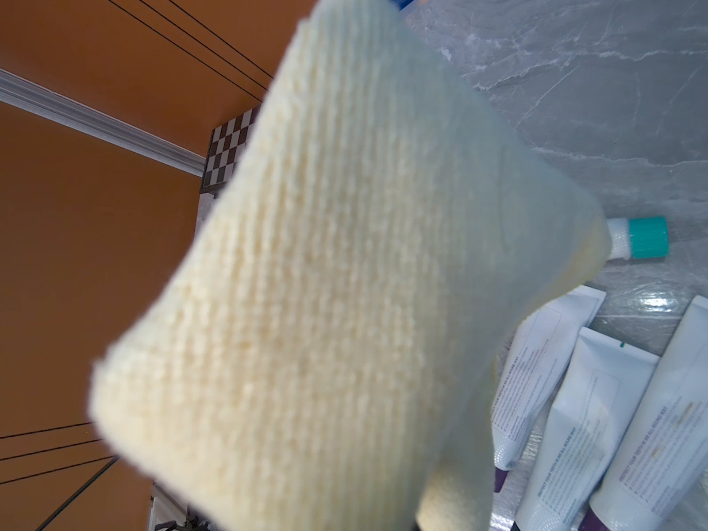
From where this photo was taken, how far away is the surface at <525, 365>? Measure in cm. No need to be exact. 25 cm
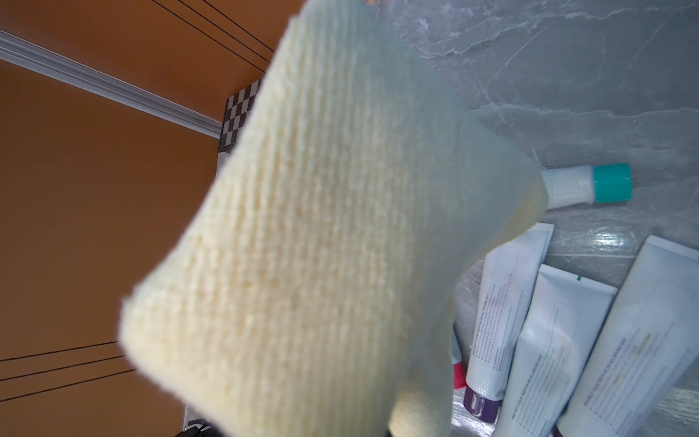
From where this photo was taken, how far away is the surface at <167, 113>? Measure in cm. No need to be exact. 77 cm
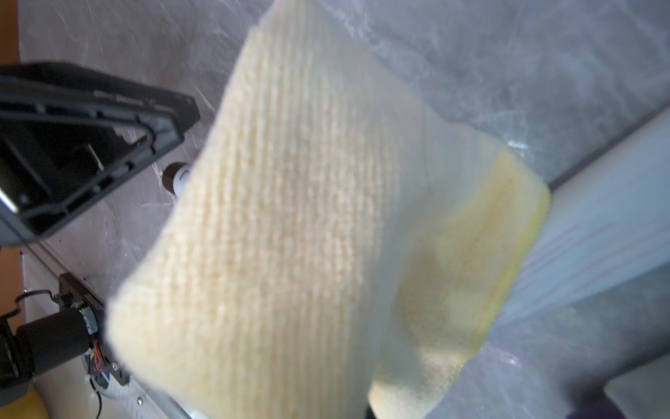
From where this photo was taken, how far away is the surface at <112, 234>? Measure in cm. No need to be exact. 30 cm
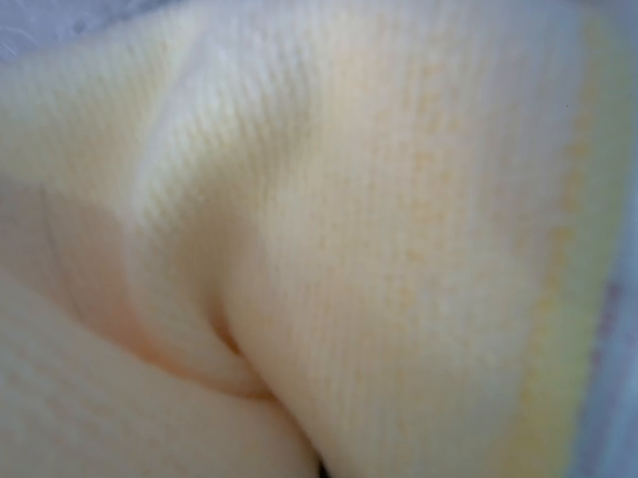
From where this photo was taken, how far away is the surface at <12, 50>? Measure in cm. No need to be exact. 9 cm
